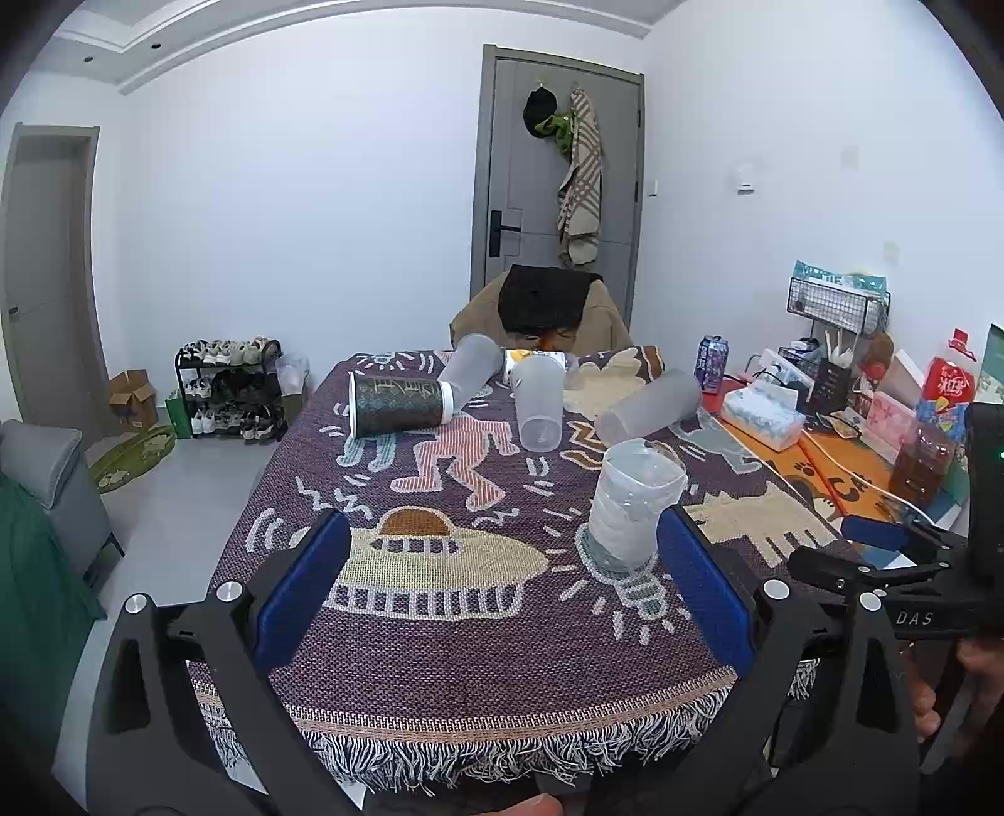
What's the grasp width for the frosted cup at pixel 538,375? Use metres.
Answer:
0.065
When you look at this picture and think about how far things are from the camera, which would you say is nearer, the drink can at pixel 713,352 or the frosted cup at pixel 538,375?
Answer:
frosted cup
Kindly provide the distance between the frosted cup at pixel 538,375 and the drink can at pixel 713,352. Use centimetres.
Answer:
40.3
